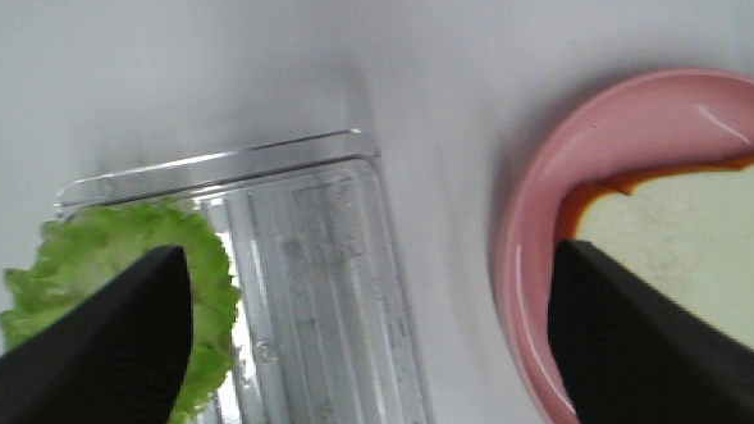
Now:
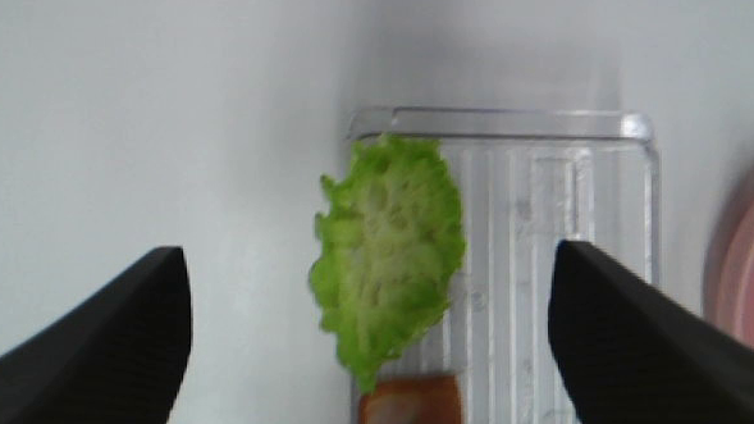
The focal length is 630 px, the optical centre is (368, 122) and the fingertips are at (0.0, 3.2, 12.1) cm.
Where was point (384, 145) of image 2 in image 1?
[84, 220]
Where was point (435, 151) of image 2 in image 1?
[174, 209]
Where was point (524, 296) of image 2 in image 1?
[311, 335]
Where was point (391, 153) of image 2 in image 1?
[101, 225]
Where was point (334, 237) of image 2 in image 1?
[35, 330]
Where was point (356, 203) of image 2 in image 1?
[75, 285]
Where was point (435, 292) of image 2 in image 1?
[215, 354]
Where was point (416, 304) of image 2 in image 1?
[195, 372]
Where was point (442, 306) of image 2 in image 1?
[225, 367]
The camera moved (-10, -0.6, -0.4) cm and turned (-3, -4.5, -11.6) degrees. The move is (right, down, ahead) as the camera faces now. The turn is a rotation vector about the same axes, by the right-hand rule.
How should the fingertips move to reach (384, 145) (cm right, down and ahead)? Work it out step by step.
In image 1: (84, 220)
Lens distortion: small
With the camera's turn undone = (84, 220) rotated by (3, 4.5, 11.6) degrees = (132, 132)
Parallax in x = 132 - 384 = -252 px
Pixels from centre = 132 - 368 = -236 px
Depth = (focal length × move right - pixels from centre × move ahead) / parallax = (630 × (-10) - (-236) × (-0.4)) / (-252) = (-6300 - 94.4) / (-252) = -6394.4 / (-252) = 25.4 cm
Right of the camera = (x - centre x) × depth / focal length = (384 - 368) × 25.4 / 630 = 0.6 cm
Down from the camera = (y - centre y) × depth / focal length = (145 - 122) × 25.4 / 630 = 0.9 cm
Offset = (right, down, depth) - fingertips = (0.6, 0.9, 25.4) - (0.0, 3.2, 12.1) = (0.6, -2.3, 13.3) cm
Between the fingers? no
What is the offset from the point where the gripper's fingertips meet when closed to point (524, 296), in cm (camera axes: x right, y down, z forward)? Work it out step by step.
In image 1: (311, 335)
Lens distortion: small
With the camera's turn undone = (311, 335) rotated by (3, 4.5, 11.6) degrees = (323, 287)
Parallax in x = 323 - 524 = -201 px
Pixels from centre = 323 - 368 = -45 px
Depth = (focal length × move right - pixels from centre × move ahead) / parallax = (630 × (-10) - (-45) × (-0.4)) / (-201) = (-6300 - 18) / (-201) = -6318 / (-201) = 31.4 cm
Right of the camera = (x - centre x) × depth / focal length = (524 - 368) × 31.4 / 630 = 7.8 cm
Down from the camera = (y - centre y) × depth / focal length = (296 - 122) × 31.4 / 630 = 8.7 cm
Offset = (right, down, depth) - fingertips = (7.8, 8.7, 31.4) - (0.0, 3.2, 12.1) = (7.8, 5.5, 19.3) cm
Between the fingers? no
